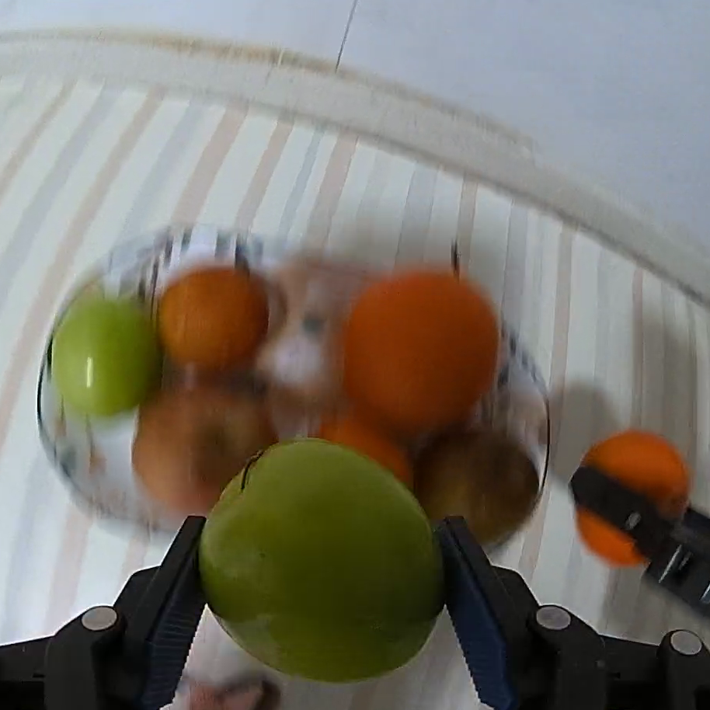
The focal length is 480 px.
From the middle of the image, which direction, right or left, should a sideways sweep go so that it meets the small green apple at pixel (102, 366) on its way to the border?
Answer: left
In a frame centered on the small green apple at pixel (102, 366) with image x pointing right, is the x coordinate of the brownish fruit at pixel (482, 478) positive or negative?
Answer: positive
